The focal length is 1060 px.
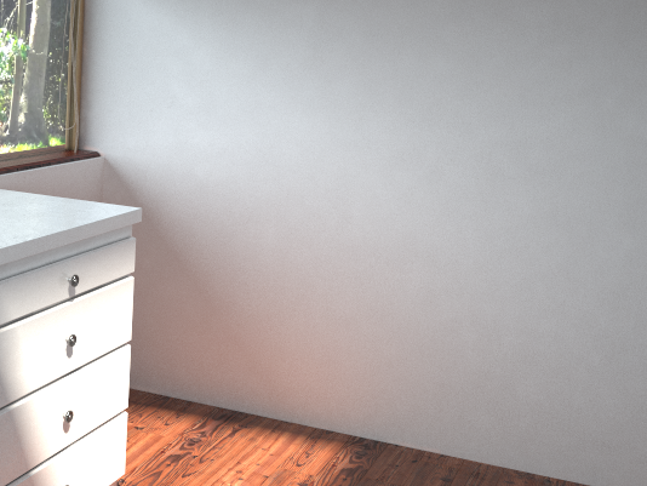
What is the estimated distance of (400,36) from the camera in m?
3.62

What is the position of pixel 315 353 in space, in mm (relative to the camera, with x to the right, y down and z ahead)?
(-33, 395, 3918)

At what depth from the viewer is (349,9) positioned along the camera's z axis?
3.66 meters

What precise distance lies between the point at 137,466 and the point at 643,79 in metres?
2.04

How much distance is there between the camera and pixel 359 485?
351cm

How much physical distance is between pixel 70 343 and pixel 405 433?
147 centimetres

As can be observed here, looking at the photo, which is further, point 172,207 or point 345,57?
point 172,207

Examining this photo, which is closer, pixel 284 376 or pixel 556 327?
pixel 556 327

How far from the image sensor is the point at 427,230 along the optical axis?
12.2 ft

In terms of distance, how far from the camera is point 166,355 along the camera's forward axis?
4.12m

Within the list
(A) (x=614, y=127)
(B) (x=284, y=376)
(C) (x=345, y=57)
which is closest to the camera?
(A) (x=614, y=127)

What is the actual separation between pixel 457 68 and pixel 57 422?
1.74 meters

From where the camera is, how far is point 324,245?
384cm

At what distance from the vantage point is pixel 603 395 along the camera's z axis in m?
3.62

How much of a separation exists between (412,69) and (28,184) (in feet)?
4.54

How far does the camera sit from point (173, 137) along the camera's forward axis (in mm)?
3956

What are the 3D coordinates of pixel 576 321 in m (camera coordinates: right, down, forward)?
(0.82, 0.25, 3.60)

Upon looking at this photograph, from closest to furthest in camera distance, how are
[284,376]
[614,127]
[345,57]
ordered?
1. [614,127]
2. [345,57]
3. [284,376]

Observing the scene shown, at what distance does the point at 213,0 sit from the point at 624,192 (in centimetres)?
157

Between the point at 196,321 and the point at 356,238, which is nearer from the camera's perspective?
the point at 356,238

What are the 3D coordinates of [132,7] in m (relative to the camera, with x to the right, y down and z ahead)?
(-0.72, -0.89, 3.92)

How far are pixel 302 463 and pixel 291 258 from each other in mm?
722

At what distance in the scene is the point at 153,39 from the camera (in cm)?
392
